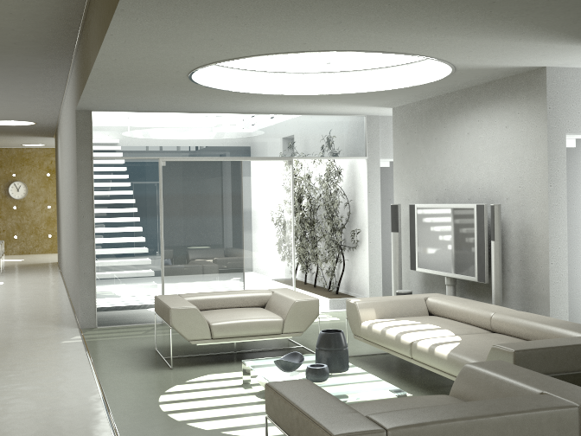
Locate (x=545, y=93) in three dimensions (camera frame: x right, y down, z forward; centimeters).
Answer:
(230, -112, 691)

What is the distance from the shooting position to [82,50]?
777 centimetres

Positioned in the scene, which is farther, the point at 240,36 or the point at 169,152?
the point at 169,152

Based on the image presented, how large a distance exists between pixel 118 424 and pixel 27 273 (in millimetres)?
12642

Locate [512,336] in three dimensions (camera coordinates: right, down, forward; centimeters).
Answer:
(177, 94, 614)

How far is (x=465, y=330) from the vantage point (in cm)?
644

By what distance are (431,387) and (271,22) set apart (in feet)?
10.5

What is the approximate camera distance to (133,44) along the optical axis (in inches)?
219

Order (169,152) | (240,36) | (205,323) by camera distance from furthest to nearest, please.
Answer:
(169,152) → (205,323) → (240,36)

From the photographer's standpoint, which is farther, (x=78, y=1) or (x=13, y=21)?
(x=13, y=21)

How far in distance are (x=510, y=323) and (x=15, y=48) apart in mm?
6048

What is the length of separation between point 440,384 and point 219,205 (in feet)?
14.8

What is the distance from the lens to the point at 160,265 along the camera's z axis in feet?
32.1

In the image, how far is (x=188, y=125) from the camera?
9880mm

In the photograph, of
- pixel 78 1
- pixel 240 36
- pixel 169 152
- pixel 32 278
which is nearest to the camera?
pixel 240 36

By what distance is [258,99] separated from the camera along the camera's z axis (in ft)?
28.9

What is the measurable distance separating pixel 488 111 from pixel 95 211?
4.88 m

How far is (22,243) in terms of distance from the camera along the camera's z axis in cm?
2352

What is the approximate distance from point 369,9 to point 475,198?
152 inches

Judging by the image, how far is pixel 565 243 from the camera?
22.9ft

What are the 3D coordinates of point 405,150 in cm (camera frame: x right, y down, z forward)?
(143, -85, 956)

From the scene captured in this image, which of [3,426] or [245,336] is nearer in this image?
[3,426]

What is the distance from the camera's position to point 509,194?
24.5 feet
